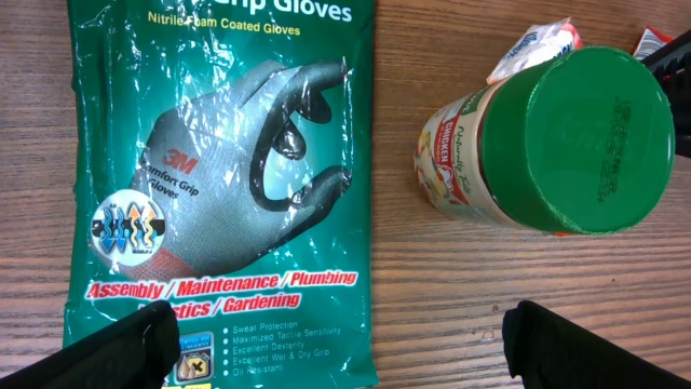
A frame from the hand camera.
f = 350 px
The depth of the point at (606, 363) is 6.3 cm.
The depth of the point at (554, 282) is 21.7 cm.
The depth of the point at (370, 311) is 17.8 cm.
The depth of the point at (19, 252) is 15.1 cm.
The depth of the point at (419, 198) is 19.5 cm.
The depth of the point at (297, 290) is 16.4 cm.
